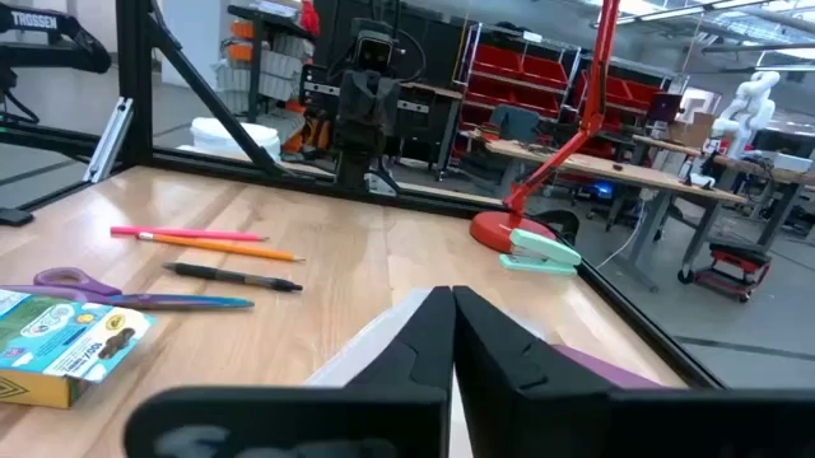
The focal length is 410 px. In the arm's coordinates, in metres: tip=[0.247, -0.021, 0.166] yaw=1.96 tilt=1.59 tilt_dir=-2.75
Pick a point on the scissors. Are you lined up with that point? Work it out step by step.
Scissors: pixel (64, 281)
Going straight down, the gripper lands: below the image
Gap right in the image ≈ -0.290 m
Gap up in the image ≈ 0.229 m
Image right, in the arm's axes = (cos(yaw), sin(yaw)) = (cos(1.96), sin(1.96)) = (-0.379, 0.925)
Image up, in the arm's axes = (-sin(yaw), cos(yaw)) = (-0.925, -0.379)
Move = gap right · image right + gap up · image up = -0.290 · (-0.379, 0.925) + 0.229 · (-0.925, -0.379) = (-0.102, -0.355) m
New position = tip + move = (0.247, -0.021) + (-0.102, -0.355) = (0.145, -0.376) m
Distance to move = √((-0.102)² + (-0.355)²) = 0.369 m
Lined up (within 0.02 m)? 0.369 ≥ 0.02, so no
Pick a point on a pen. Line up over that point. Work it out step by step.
Pen: pixel (205, 272)
Going straight down, the gripper lands: below the image
Gap right in the image ≈ -0.189 m
Gap up in the image ≈ 0.283 m
Image right, in the arm's axes = (cos(yaw), sin(yaw)) = (cos(1.96), sin(1.96)) = (-0.379, 0.925)
Image up, in the arm's axes = (-sin(yaw), cos(yaw)) = (-0.925, -0.379)
Move = gap right · image right + gap up · image up = -0.189 · (-0.379, 0.925) + 0.283 · (-0.925, -0.379) = (-0.190, -0.282) m
New position = tip + move = (0.247, -0.021) + (-0.190, -0.282) = (0.057, -0.303) m
Distance to move = √((-0.190)² + (-0.282)²) = 0.340 m
Already lined up (within 0.02 m)? 0.340 ≥ 0.02, so no
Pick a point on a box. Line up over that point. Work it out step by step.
Box: pixel (69, 339)
Going straight down, the gripper lands: below the image
Gap right in the image ≈ -0.210 m
Gap up in the image ≈ 0.133 m
Image right, in the arm's axes = (cos(yaw), sin(yaw)) = (cos(1.96), sin(1.96)) = (-0.379, 0.925)
Image up, in the arm's axes = (-sin(yaw), cos(yaw)) = (-0.925, -0.379)
Move = gap right · image right + gap up · image up = -0.210 · (-0.379, 0.925) + 0.133 · (-0.925, -0.379) = (-0.043, -0.245) m
New position = tip + move = (0.247, -0.021) + (-0.043, -0.245) = (0.204, -0.266) m
Distance to move = √((-0.043)² + (-0.245)²) = 0.249 m
Already lined up (within 0.02 m)? 0.249 ≥ 0.02, so no
